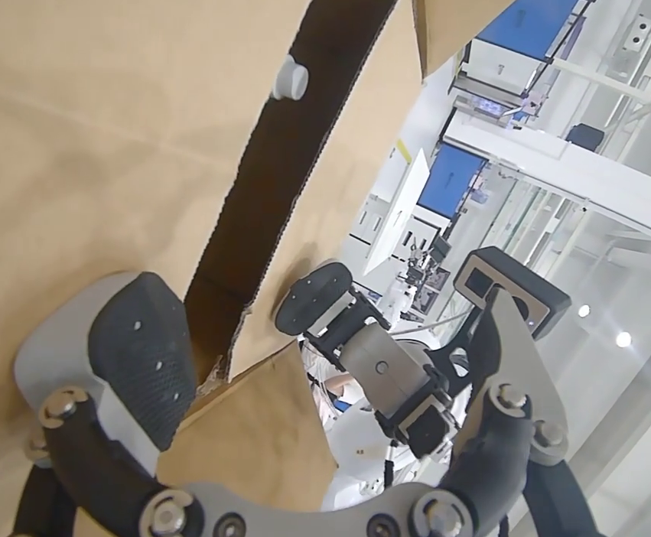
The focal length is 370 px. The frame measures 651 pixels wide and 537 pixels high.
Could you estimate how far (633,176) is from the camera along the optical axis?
4747 millimetres

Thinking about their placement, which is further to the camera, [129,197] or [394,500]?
[129,197]

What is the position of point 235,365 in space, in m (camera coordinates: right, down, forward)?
(-0.052, 0.057, 0.210)

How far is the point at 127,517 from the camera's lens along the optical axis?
0.059 meters

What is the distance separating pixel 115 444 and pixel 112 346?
0.079ft

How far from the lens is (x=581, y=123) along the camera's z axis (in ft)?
17.759

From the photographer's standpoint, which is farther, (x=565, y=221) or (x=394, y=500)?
(x=565, y=221)

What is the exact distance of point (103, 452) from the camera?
6.4 cm

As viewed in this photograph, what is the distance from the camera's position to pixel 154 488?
6.3cm

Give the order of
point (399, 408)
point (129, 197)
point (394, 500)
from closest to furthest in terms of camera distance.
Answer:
point (394, 500), point (129, 197), point (399, 408)

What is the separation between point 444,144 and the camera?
630.3 cm

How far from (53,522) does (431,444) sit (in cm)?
17.9

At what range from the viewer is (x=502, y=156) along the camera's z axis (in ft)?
18.390

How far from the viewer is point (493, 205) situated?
21.364ft

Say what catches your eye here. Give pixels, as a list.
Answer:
- small white cap [292, 77]

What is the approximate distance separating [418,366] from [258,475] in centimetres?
11.6

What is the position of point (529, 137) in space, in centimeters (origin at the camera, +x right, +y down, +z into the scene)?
(298.4, -192.6, 541.9)

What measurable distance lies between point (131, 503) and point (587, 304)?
6986 mm
